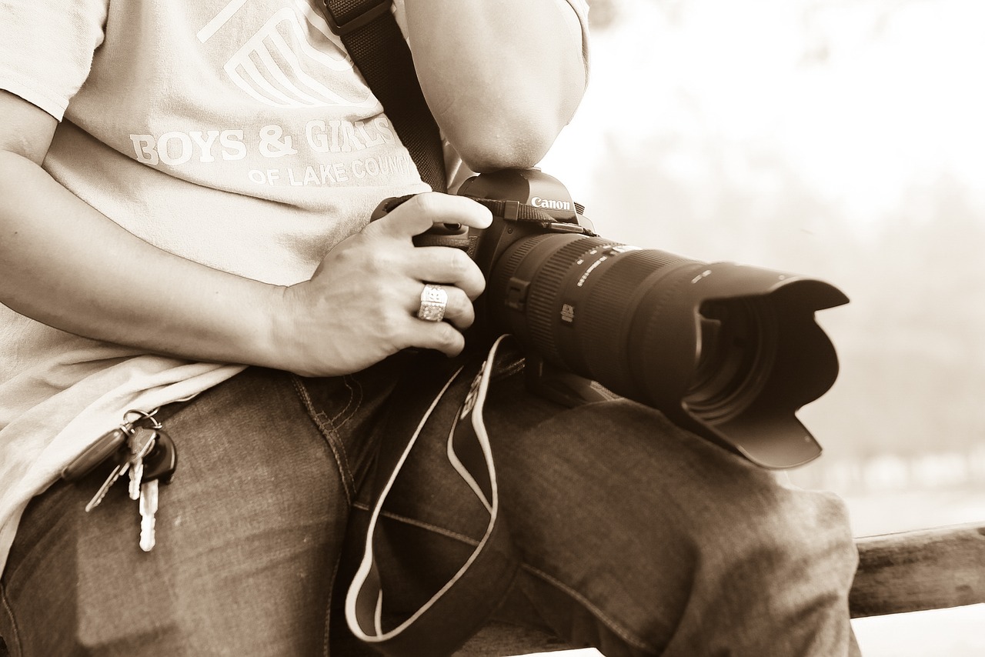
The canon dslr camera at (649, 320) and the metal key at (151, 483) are 32.3 centimeters apart.
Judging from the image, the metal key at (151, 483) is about 7.4 centimeters long.
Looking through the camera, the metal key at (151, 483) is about 61.5 centimeters away.
